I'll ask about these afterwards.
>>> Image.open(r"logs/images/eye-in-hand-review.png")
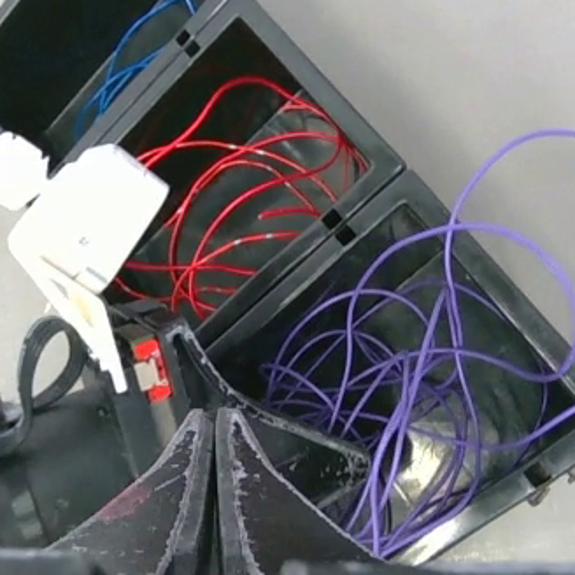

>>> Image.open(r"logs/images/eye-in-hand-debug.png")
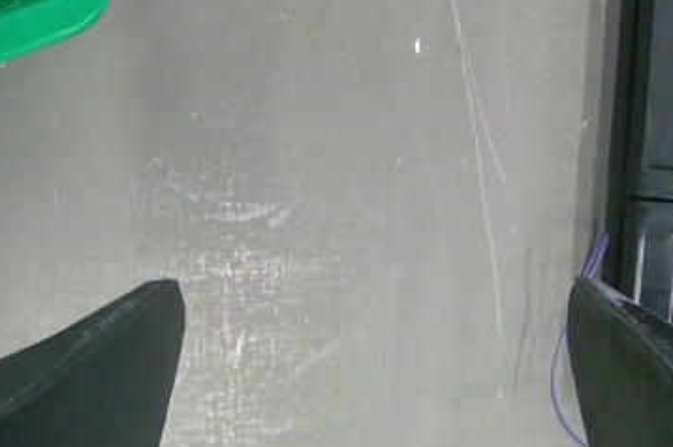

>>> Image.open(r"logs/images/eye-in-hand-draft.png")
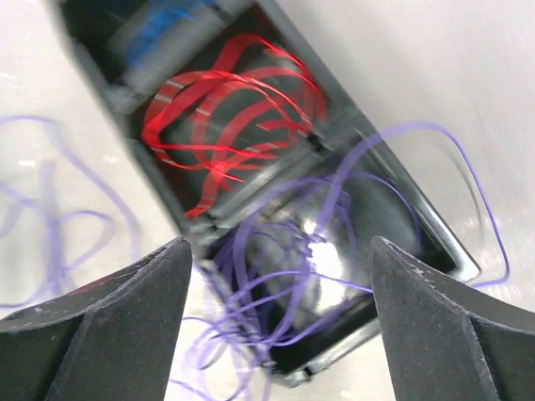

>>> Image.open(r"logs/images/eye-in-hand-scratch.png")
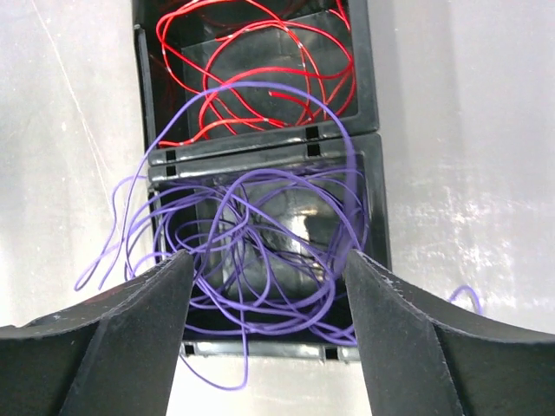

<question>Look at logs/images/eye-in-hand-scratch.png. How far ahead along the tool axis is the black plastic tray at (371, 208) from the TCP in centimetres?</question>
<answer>Approximately 3.3 centimeters</answer>
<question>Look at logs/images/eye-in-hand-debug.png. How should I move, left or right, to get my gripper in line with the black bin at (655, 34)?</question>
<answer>Right</answer>
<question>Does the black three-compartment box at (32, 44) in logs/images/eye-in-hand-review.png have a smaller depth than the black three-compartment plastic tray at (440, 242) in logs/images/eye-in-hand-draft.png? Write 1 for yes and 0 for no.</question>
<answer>0</answer>
